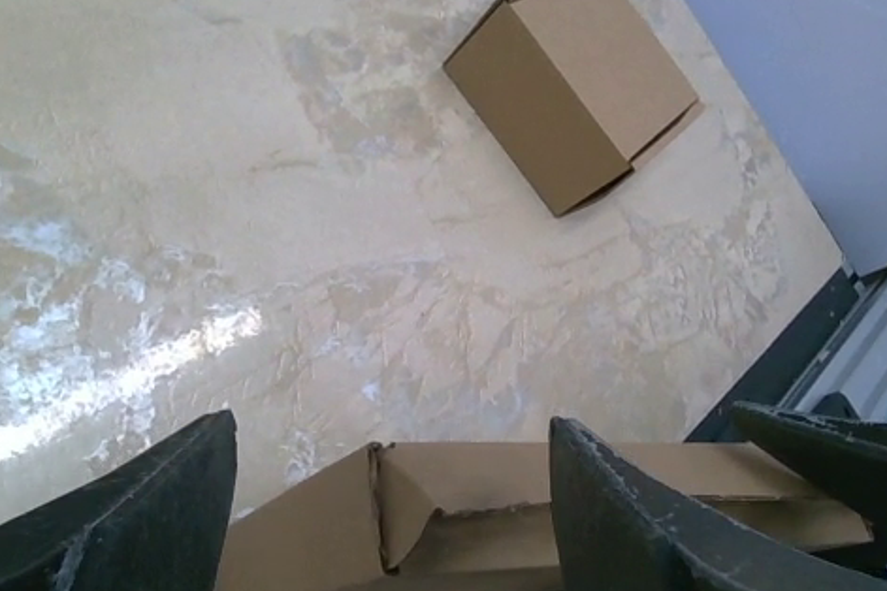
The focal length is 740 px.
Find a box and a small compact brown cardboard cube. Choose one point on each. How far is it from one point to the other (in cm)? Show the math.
Box: pixel (400, 524), depth ≈ 16.5 cm
Small compact brown cardboard cube: pixel (562, 70), depth ≈ 37.8 cm
Gap in the image plane ≈ 18.8 cm
Depth gap = 37.8 - 16.5 = 21.3 cm
Straight-line distance = √(gap in the image plane² + depth gap²) = √(18.8² + 21.3²) = 28.4 cm
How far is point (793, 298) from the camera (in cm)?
53.3
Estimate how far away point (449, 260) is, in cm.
37.5
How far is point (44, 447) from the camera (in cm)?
25.3
